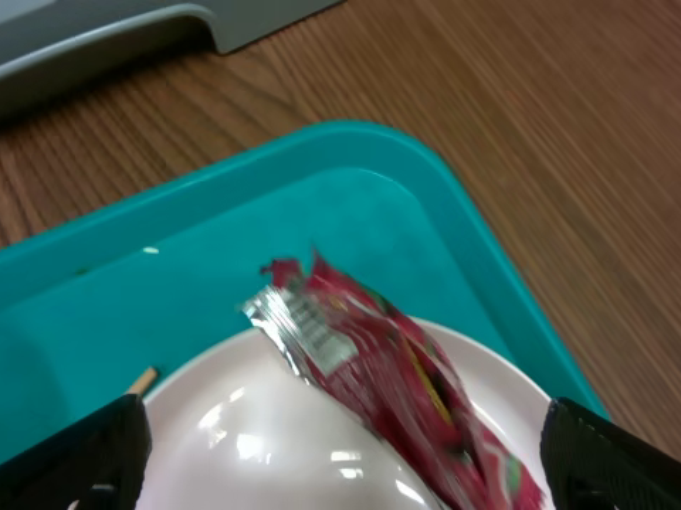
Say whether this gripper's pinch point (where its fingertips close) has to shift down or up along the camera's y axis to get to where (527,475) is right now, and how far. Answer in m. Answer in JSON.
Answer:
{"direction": "down", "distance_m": 0.041}

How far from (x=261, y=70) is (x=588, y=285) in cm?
18.0

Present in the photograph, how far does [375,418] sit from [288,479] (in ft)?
0.142

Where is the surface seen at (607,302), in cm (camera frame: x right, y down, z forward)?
(11.7, 2.1, 20.0)

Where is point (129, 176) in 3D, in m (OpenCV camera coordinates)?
(-0.090, -0.034, 0.197)

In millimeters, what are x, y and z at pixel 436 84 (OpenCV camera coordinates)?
(47, -85, 227)

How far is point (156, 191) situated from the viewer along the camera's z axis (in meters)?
0.181

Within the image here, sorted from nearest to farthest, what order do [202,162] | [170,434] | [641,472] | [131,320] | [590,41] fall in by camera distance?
1. [641,472]
2. [170,434]
3. [131,320]
4. [202,162]
5. [590,41]

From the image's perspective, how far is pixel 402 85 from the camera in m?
0.225

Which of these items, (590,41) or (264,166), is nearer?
(264,166)

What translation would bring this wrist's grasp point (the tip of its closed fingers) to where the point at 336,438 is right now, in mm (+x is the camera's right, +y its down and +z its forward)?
(-2, 32, 71)

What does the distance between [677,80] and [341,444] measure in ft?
0.832

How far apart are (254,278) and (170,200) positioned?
4.5cm

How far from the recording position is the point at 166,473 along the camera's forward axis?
15.3 centimetres

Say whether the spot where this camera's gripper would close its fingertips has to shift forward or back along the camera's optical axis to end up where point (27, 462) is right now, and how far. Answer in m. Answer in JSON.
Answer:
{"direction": "back", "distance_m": 0.030}

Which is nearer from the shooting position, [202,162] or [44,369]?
[44,369]

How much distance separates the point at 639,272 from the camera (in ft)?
0.675

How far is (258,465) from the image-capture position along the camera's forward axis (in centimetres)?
16.0

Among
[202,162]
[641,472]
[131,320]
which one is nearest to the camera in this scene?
[641,472]

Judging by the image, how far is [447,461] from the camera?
13.8 centimetres

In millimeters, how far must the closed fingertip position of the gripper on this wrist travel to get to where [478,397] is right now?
84

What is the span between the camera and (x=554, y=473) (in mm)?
90

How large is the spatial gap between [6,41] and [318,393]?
166 millimetres

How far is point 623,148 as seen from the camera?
0.740 feet

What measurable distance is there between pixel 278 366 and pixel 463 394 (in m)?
0.065

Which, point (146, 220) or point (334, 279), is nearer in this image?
point (334, 279)

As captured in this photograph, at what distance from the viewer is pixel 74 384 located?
6.64 inches
